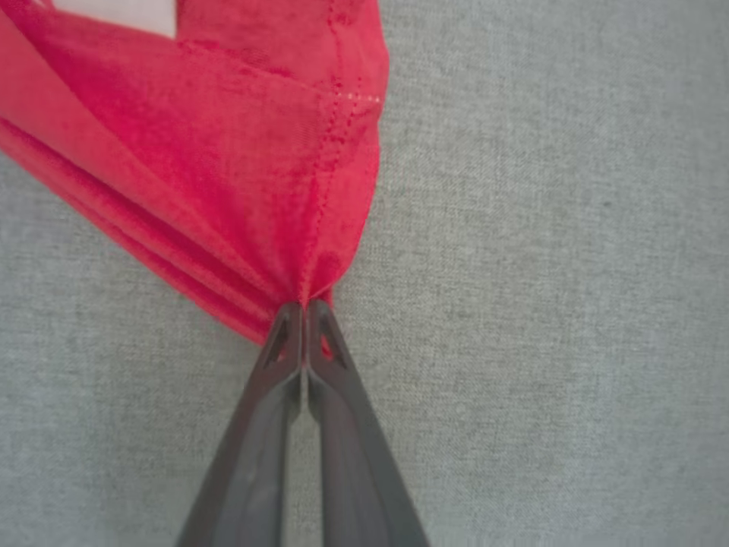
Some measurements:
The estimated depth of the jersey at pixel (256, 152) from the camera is 106 millimeters.
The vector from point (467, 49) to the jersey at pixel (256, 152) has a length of 75 millimeters.
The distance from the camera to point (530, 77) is 131 millimeters.
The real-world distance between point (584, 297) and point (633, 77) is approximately 81 millimeters.
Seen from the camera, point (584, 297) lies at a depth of 127 millimeters.
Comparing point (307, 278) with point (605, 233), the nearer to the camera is point (307, 278).
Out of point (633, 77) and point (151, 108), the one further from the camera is point (633, 77).
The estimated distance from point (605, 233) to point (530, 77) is 57 millimeters.
